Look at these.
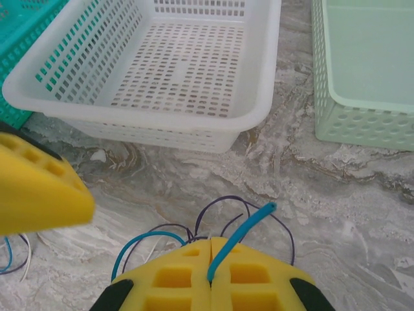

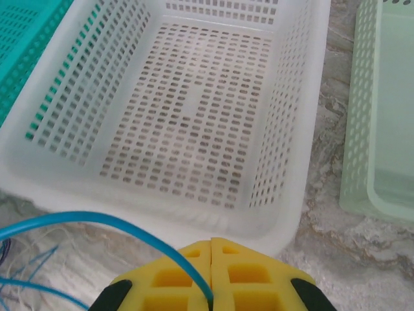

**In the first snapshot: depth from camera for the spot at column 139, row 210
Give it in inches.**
I'd say 11 inches.

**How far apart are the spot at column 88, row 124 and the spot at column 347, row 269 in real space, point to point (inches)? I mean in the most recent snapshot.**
I'd say 13 inches.

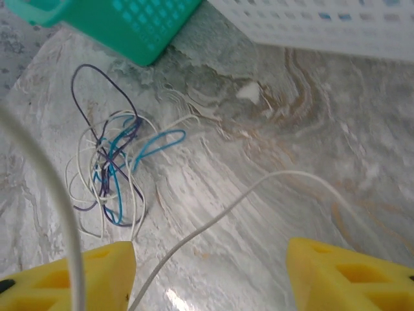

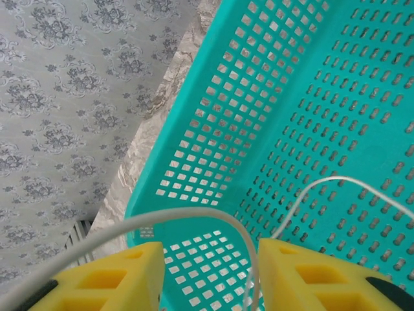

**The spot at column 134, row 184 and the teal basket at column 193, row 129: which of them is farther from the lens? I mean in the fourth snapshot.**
The spot at column 134, row 184 lies farther out.

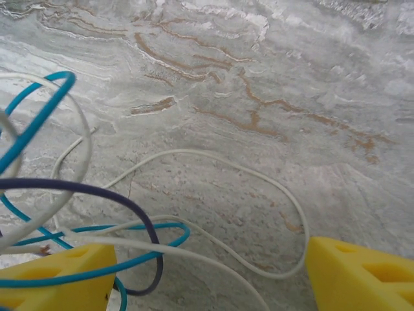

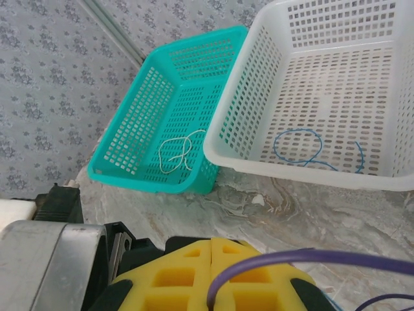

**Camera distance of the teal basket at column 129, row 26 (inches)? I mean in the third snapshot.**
That's 9 inches.

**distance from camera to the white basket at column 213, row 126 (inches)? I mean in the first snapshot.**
About 8 inches from the camera.

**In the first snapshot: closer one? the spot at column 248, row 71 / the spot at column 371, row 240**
The spot at column 371, row 240 is in front.

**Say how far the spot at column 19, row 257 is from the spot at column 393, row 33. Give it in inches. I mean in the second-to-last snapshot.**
Close to 8 inches.

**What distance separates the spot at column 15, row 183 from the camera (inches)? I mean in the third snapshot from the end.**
17 inches, roughly.

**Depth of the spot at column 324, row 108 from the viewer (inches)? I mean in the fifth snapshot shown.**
Around 5 inches.

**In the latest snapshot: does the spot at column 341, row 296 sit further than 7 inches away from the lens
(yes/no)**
yes

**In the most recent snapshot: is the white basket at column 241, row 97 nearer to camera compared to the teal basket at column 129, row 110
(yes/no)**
yes

